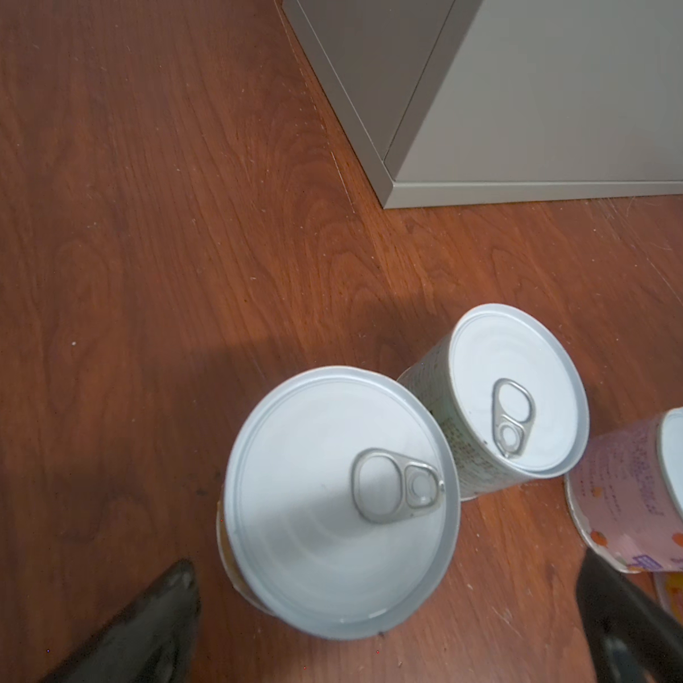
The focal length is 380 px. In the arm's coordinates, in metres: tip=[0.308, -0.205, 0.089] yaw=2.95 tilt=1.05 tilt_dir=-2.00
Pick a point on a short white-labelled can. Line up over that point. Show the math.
Short white-labelled can: pixel (496, 382)
Where the gripper would land: (359, 582)
Error right in the image: about 0.060 m
Error up in the image: about 0.071 m
Image right, in the arm's axes = (cos(yaw), sin(yaw)) = (cos(2.95), sin(2.95)) = (-0.982, 0.190)
Image up, in the arm's axes = (-sin(yaw), cos(yaw)) = (-0.190, -0.982)
Move = error right * image right + error up * image up = 0.060 * (-0.982, 0.190) + 0.071 * (-0.190, -0.982) = (-0.072, -0.058) m
Goal = tip + move = (0.308, -0.205) + (-0.072, -0.058) = (0.236, -0.263) m
Length of the move = sqrt((-0.072)^2 + (-0.058)^2) = 0.092 m
Already lined up (within 0.02 m)? 0.092 >= 0.02, so no
